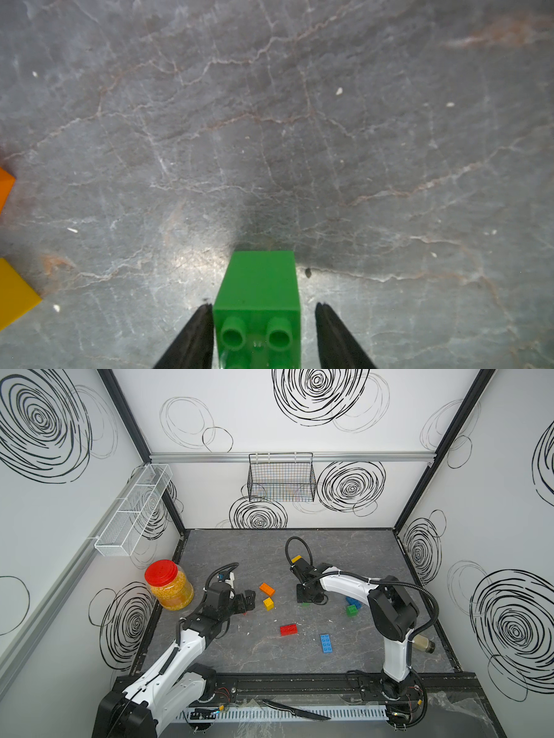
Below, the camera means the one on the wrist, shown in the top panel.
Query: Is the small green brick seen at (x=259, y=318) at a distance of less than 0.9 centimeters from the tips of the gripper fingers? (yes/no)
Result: No
